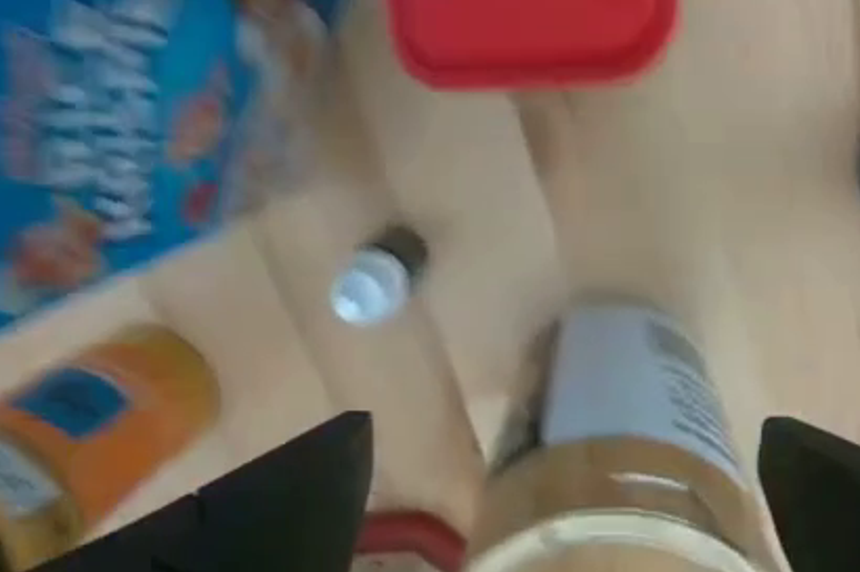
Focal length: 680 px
1. If the robot turns its camera a little to the right, does the tan-lidded jar move toward the middle of the view?
yes
2. If the photo is trimmed a little at a time from the top, which of the red lid or the tan-lidded jar gets cut off first?
the red lid
